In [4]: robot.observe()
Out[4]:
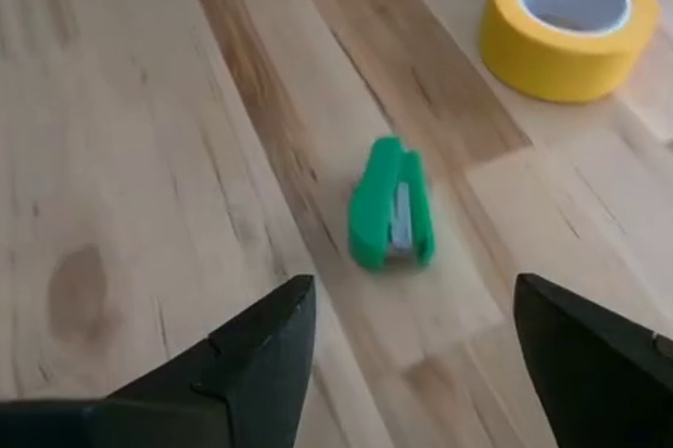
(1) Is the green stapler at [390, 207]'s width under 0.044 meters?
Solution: yes
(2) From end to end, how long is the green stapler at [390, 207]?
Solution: approx. 0.04 meters
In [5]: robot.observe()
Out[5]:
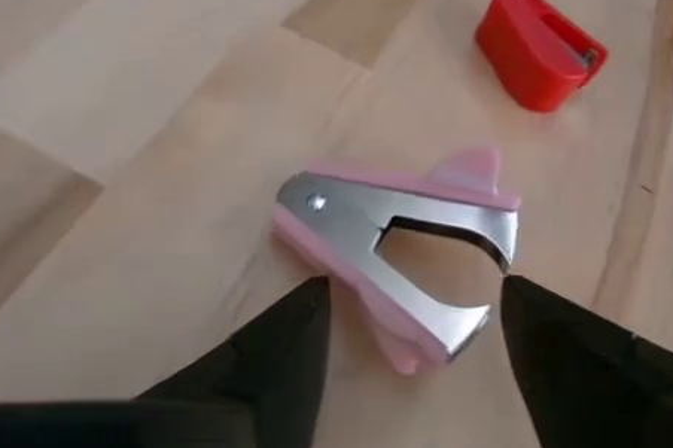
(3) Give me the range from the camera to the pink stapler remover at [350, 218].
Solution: approx. 0.11 meters
